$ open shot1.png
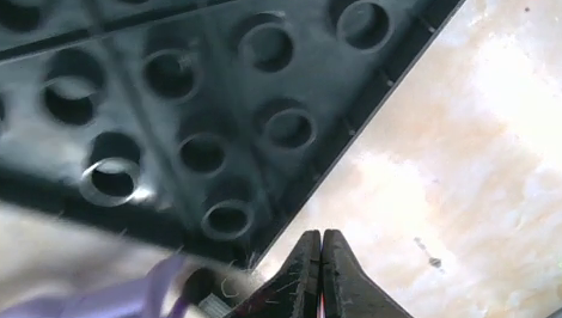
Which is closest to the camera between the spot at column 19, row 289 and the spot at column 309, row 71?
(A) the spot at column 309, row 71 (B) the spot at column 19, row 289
(A) the spot at column 309, row 71
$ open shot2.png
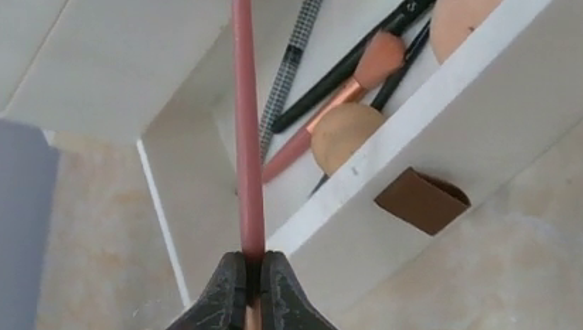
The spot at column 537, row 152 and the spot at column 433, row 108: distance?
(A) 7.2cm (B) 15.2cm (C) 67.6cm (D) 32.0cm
(A) 7.2cm
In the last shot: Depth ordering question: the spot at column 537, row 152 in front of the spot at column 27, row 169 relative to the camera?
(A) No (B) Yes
(B) Yes
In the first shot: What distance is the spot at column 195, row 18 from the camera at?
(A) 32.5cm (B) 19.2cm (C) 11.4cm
(C) 11.4cm
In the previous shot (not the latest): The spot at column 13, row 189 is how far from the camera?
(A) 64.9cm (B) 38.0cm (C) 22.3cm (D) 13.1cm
(D) 13.1cm
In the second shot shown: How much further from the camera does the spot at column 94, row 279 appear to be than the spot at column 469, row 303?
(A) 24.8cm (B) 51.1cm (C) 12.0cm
(A) 24.8cm
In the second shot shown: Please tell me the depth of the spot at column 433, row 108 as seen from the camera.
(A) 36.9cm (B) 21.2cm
(B) 21.2cm
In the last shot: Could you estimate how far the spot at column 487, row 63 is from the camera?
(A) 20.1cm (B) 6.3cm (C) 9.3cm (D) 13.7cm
(A) 20.1cm
